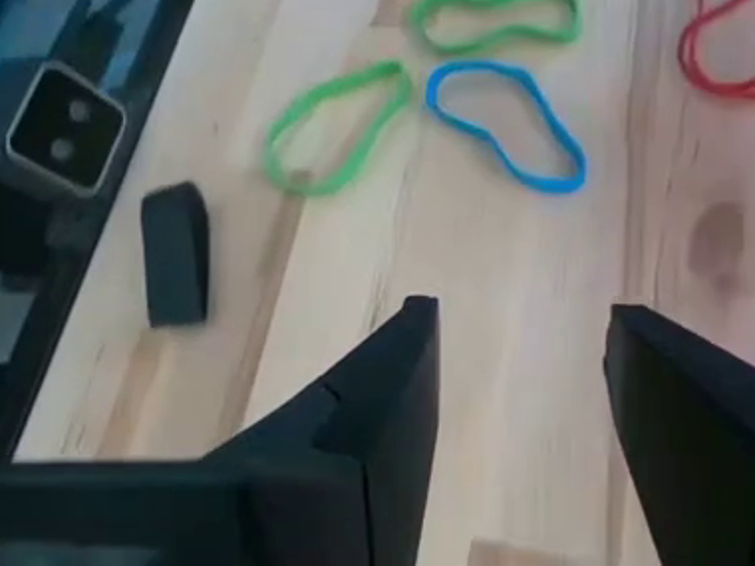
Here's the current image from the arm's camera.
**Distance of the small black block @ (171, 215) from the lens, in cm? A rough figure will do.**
Around 25 cm.

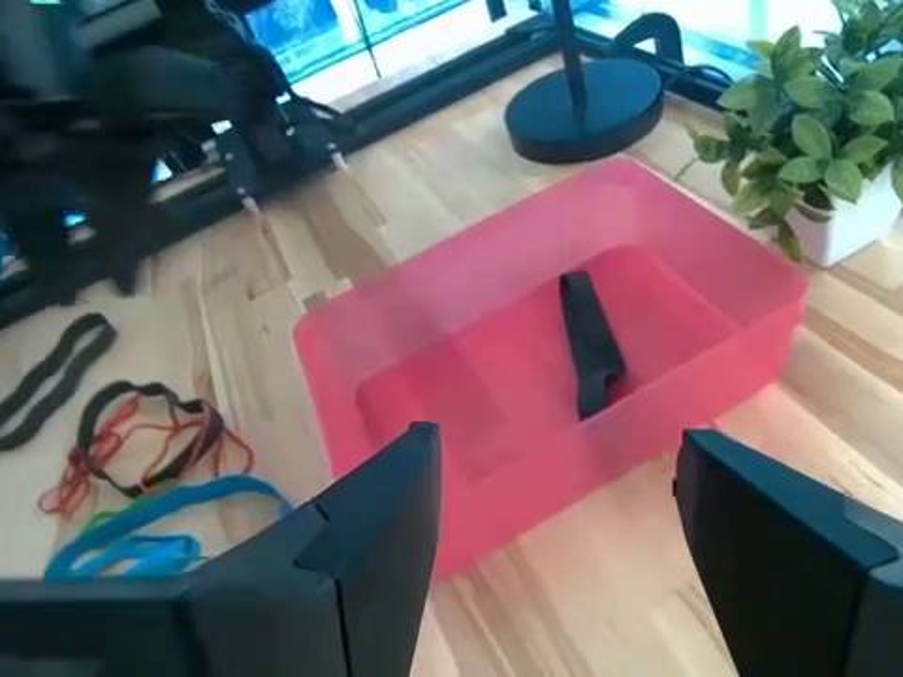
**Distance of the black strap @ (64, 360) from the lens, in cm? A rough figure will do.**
Around 55 cm.

